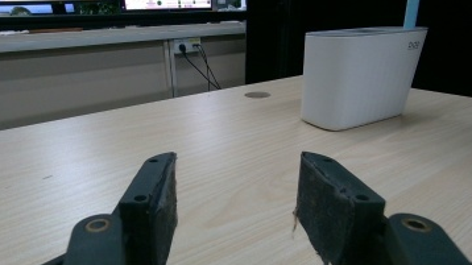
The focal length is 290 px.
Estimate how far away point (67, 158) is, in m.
0.311
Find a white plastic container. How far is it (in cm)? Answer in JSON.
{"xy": [361, 61], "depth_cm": 31.7}
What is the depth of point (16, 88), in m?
1.294
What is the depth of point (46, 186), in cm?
25.9
